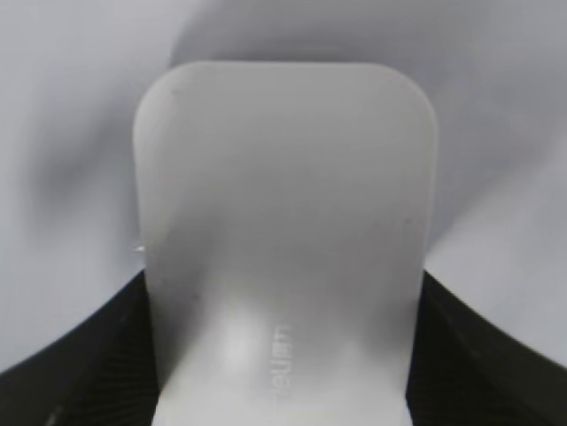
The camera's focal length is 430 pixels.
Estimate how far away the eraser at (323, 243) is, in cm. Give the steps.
Physical span ≈ 6.0 cm
Opposite edges: (142, 243), (424, 243)
Apparent span = 424 - 142 = 282 px
Depth = focal length × physical span / apparent span = 430 × 6.0 / 282 = 9.1 cm
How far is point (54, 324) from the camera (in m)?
0.155
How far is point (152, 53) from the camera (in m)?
0.119
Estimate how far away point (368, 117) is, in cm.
8.4
